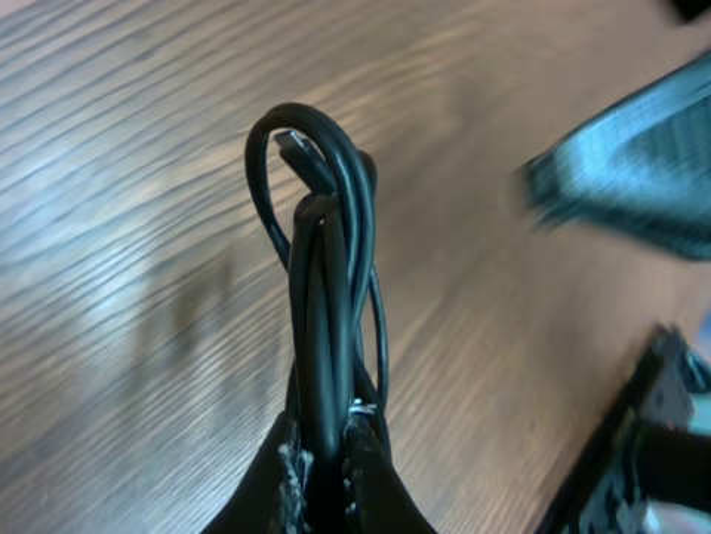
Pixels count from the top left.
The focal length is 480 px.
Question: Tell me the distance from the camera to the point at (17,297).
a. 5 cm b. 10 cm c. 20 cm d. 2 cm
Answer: c.

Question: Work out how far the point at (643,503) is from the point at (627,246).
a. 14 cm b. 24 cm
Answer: b.

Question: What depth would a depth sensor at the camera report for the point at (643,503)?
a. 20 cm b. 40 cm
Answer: b.

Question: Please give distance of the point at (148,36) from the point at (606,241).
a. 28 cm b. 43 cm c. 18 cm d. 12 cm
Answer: b.

